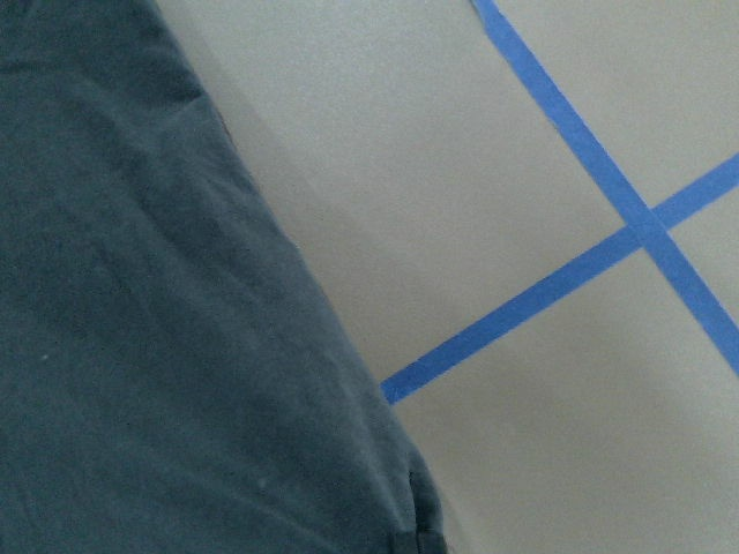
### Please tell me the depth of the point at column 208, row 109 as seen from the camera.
23.0 cm

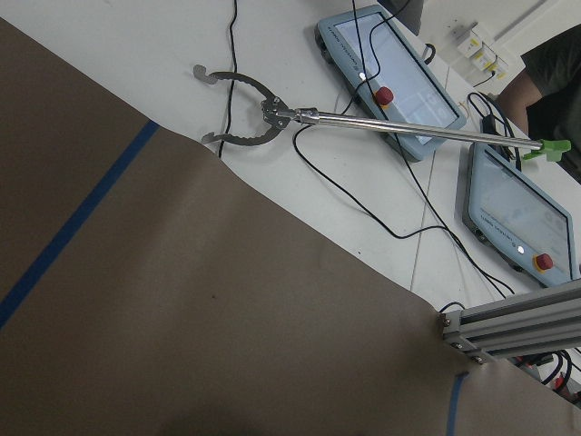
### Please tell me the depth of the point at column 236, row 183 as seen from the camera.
40.2 cm

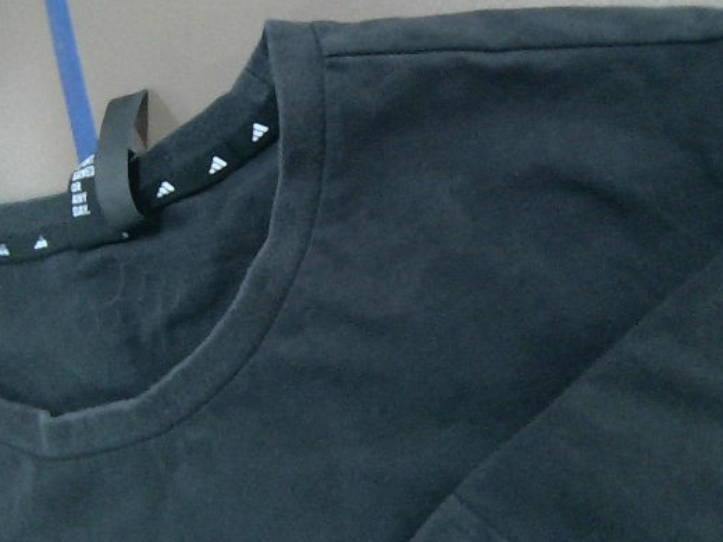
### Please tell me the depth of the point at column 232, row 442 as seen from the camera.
20.8 cm

